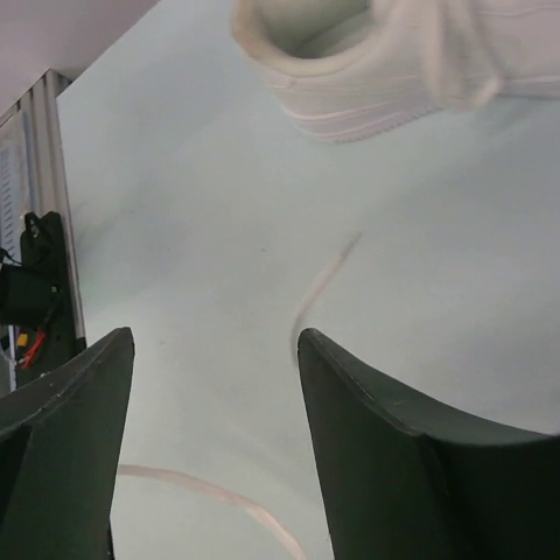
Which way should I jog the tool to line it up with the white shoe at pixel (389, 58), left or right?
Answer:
Right
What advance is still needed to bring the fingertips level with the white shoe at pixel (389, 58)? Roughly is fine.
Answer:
6in
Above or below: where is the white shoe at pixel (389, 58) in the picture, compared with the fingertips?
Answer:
Above
